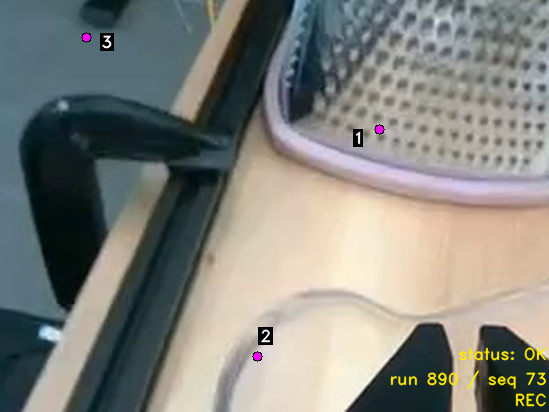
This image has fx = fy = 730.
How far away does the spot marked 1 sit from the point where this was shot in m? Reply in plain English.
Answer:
In camera coordinates, the spot marked 1 has a depth of 0.318 m.
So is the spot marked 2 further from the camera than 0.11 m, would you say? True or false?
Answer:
true
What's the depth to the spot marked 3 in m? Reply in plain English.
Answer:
From the viewpoint of this photo, the spot marked 3 is 1.805 m away.
